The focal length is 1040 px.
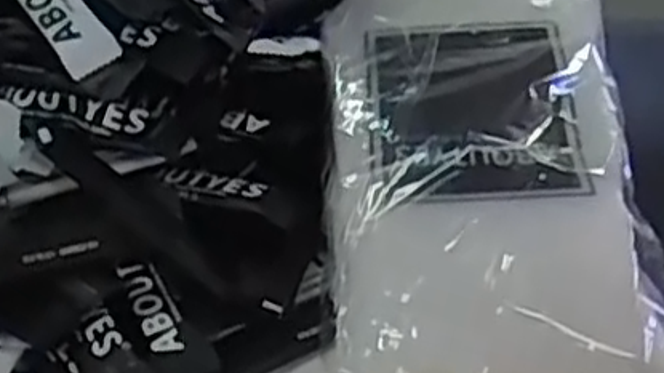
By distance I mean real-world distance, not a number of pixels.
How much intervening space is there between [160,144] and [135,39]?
0.157 feet

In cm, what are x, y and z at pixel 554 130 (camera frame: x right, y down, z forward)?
(9.0, -2.3, 43.1)

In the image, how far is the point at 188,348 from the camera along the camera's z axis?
40.3 centimetres

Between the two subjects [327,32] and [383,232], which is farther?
[327,32]

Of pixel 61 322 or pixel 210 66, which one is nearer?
pixel 61 322

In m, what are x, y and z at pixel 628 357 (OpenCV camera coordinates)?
(0.104, 0.061, 0.381)

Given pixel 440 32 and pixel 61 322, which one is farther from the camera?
pixel 440 32

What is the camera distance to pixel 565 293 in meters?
0.393

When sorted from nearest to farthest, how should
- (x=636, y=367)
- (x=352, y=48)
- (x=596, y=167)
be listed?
(x=636, y=367) → (x=596, y=167) → (x=352, y=48)

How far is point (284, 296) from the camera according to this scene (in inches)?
16.40

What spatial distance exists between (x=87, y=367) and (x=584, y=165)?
0.693ft

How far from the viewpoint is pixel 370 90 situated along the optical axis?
17.76 inches

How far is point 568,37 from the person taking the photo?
46.9 cm

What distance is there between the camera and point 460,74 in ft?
1.481

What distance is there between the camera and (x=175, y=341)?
40.4 cm

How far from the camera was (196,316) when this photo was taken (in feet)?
1.346

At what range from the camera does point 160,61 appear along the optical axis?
17.22 inches

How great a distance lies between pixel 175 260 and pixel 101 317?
0.122 ft

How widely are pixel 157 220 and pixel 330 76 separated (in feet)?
0.329

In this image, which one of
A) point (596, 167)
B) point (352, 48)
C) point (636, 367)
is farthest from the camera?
point (352, 48)

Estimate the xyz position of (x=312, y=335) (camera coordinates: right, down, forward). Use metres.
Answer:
(-0.008, 0.059, 0.412)

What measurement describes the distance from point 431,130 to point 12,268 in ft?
0.591

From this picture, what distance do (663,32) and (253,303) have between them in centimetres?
41.2
